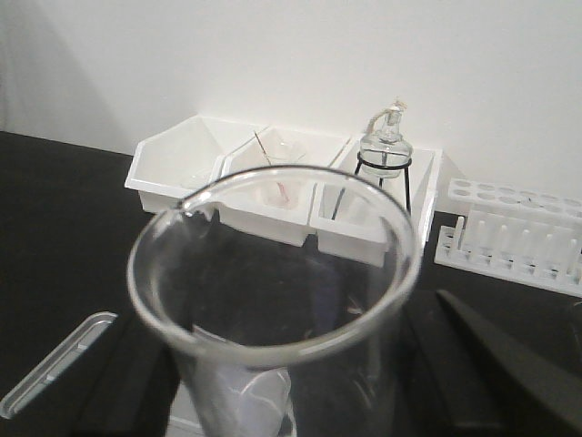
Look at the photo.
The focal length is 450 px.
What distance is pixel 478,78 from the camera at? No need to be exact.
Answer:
Approx. 0.70 metres
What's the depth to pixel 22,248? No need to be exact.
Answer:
Approx. 0.65 metres
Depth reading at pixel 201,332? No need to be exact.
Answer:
Approx. 0.11 metres
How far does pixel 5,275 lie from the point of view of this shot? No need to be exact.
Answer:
Approx. 0.59 metres
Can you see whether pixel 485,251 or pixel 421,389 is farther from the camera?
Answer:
Pixel 485,251
